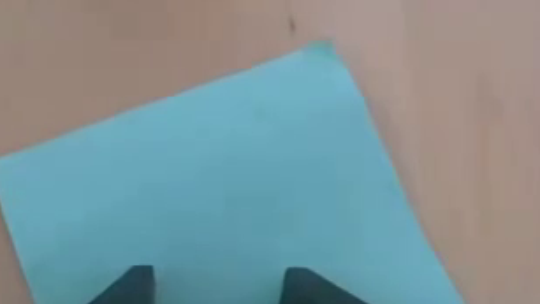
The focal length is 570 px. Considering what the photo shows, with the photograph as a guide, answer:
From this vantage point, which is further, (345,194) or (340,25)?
(340,25)

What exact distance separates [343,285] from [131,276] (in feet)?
0.135

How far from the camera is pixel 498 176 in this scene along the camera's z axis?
0.414 ft

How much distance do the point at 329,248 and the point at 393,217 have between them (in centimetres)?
1.4

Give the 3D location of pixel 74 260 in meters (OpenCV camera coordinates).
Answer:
(-0.037, 0.021, 0.103)

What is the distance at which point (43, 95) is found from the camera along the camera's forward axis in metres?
0.118

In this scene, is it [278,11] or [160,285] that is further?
[278,11]

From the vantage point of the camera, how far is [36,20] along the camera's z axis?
0.414 feet

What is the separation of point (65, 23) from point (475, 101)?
0.302 ft

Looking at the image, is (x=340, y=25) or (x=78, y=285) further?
(x=340, y=25)

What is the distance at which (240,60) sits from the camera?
0.424 feet

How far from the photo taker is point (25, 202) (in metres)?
0.106

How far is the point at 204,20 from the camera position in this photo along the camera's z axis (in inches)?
5.22

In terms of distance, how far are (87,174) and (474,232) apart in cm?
7.8

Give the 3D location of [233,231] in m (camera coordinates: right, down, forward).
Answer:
(-0.008, 0.016, 0.111)

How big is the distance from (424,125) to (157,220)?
0.198 feet

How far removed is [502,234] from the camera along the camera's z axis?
0.121 meters

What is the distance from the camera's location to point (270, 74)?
0.419 feet

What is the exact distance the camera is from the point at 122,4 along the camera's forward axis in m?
0.131

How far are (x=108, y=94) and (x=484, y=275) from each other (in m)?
0.084

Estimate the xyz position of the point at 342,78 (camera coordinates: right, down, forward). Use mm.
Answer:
(15, -16, 130)
